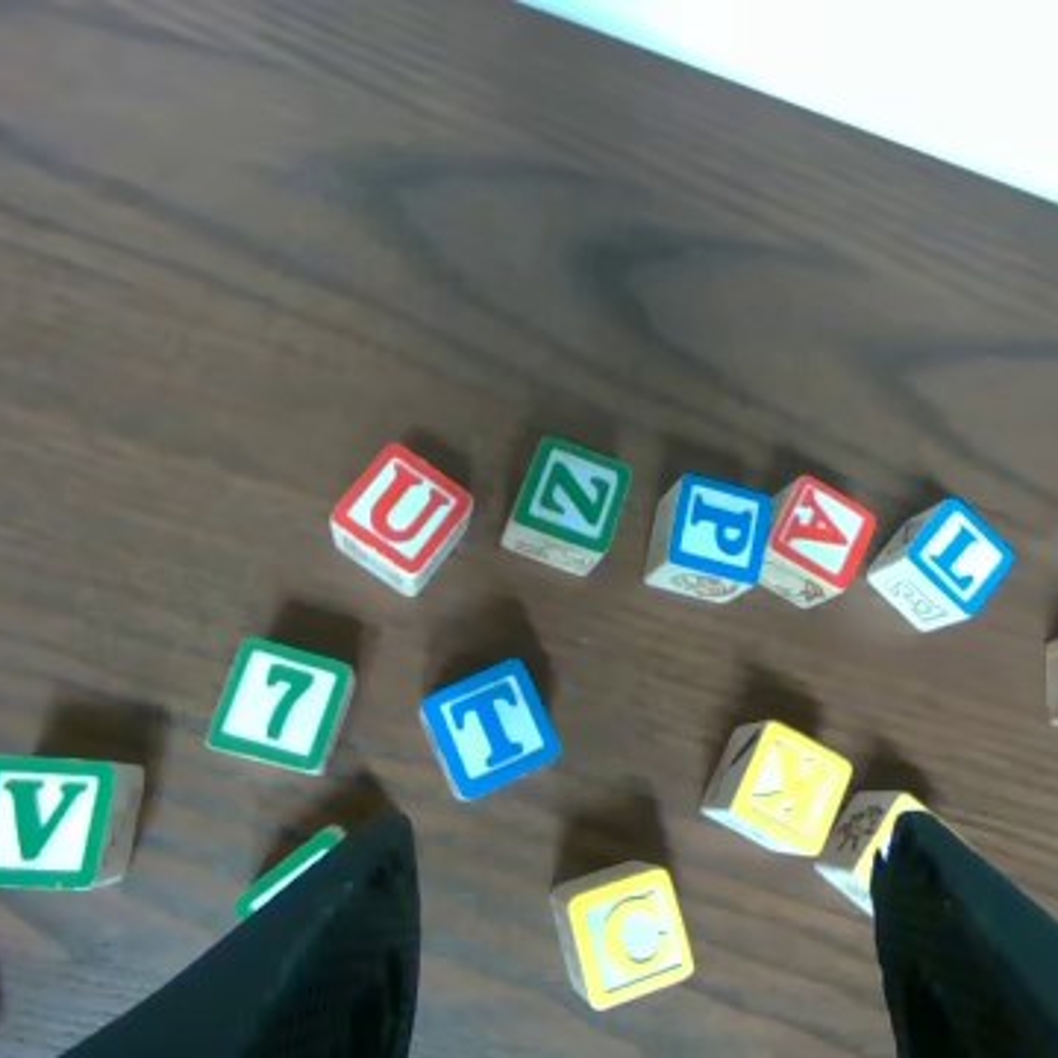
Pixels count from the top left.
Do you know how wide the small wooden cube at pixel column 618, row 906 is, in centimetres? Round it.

Somewhere near 3 cm.

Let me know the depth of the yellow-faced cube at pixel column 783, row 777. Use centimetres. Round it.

About 28 cm.

